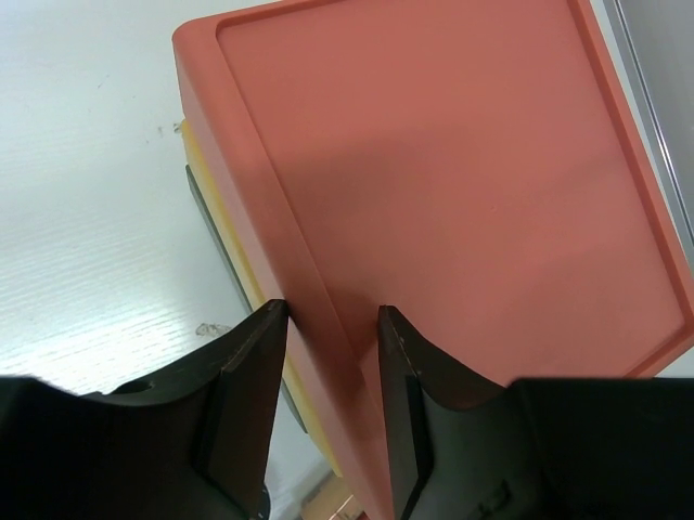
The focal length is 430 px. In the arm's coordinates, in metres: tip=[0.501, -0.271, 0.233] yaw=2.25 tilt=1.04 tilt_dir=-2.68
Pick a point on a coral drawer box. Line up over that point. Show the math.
Coral drawer box: pixel (434, 184)
Where the gripper would land: (329, 311)
Error right in the image ≈ 0.038 m
Error up in the image ≈ 0.047 m
Image right, in the arm's axes = (cos(yaw), sin(yaw)) = (cos(2.25), sin(2.25)) = (-0.628, 0.778)
Image up, in the arm's axes = (-sin(yaw), cos(yaw)) = (-0.778, -0.628)
Move = error right × image right + error up × image up = 0.038 × (-0.628, 0.778) + 0.047 × (-0.778, -0.628) = (-0.060, 0.000) m
New position = tip + move = (0.501, -0.271) + (-0.060, 0.000) = (0.441, -0.271) m
Distance to move = √((-0.060)² + 0.000²) = 0.060 m
Lined up already (within 0.02 m)? 0.060 ≥ 0.02, so no
